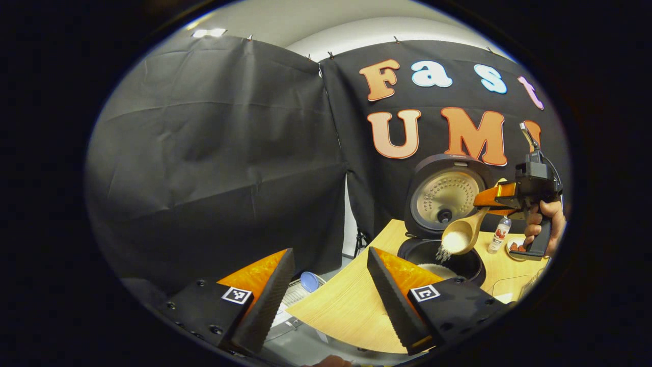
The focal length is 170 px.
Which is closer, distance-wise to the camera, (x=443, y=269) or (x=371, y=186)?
(x=443, y=269)

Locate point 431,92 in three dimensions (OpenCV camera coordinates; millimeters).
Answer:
(572, -581, 596)

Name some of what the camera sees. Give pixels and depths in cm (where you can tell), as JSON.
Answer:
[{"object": "blue lid", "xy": [309, 281], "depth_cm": 102.2}, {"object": "wooden spoon", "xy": [461, 237]}, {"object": "wooden table", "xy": [351, 306], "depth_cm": 35.1}, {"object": "black rice cooker", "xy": [468, 264]}]

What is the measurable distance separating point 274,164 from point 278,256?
23.71 inches

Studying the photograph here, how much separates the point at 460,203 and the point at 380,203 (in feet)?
2.732

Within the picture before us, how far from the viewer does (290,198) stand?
0.728m

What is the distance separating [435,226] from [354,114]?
98.6 cm

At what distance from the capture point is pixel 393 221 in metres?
0.890

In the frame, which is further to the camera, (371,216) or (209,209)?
(371,216)

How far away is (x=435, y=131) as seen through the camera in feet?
2.191

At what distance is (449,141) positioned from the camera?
62.5cm

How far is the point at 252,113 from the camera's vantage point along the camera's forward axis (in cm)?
58.5

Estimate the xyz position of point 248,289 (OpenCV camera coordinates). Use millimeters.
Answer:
(-47, 71, 73)

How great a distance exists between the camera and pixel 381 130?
916 mm

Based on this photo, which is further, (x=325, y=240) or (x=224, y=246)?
(x=325, y=240)

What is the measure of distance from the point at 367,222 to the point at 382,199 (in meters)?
0.272

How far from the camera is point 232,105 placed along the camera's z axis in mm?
504

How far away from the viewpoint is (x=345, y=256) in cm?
150.3
